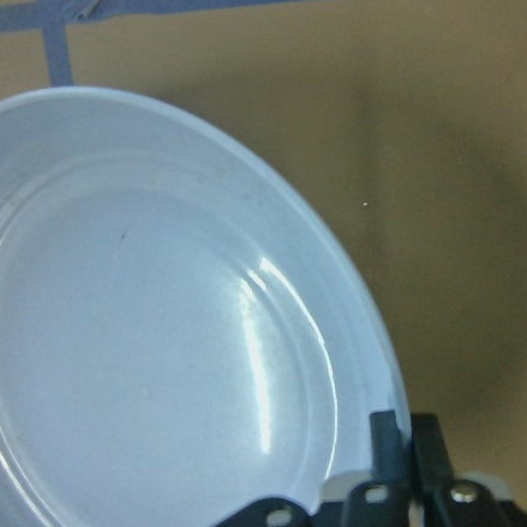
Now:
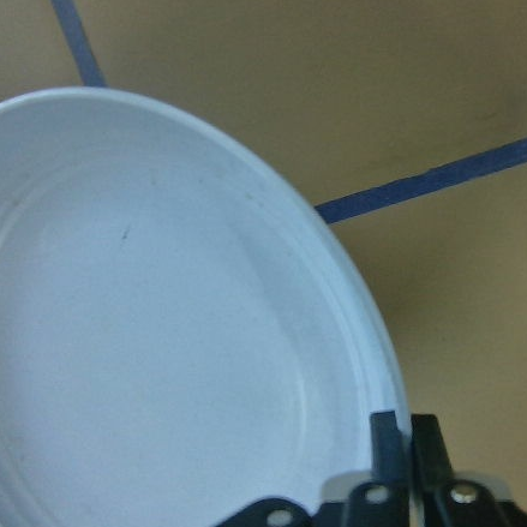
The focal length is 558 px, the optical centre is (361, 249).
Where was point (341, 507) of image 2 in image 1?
on the gripper
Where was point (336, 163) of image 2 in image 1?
out of view
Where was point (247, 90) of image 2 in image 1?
out of view
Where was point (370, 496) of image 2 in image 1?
on the gripper
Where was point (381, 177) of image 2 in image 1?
out of view
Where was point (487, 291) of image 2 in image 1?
out of view
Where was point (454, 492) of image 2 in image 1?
on the gripper
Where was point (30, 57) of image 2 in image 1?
out of view
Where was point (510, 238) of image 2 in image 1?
out of view
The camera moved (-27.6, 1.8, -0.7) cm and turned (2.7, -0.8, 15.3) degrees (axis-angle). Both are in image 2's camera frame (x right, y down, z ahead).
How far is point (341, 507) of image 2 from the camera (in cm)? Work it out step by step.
Same point in image 1: it moves with the camera, so can't triangulate
Estimated depth ≈ 11.6 cm
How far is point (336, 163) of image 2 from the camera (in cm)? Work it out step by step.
Same point in image 1: out of view, so can't triangulate
Estimated depth ≈ 24.8 cm
